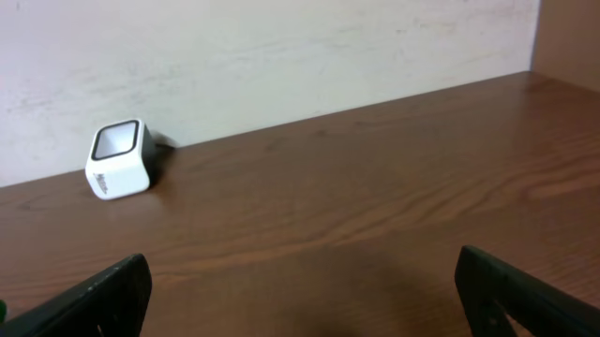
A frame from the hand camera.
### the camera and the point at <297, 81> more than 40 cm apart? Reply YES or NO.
YES

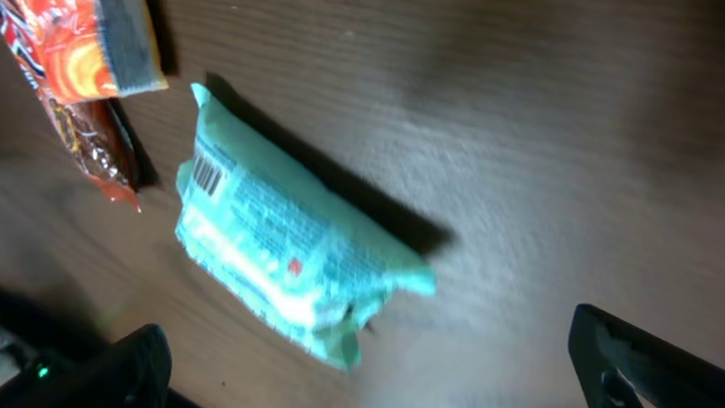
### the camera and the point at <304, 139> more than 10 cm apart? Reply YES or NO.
YES

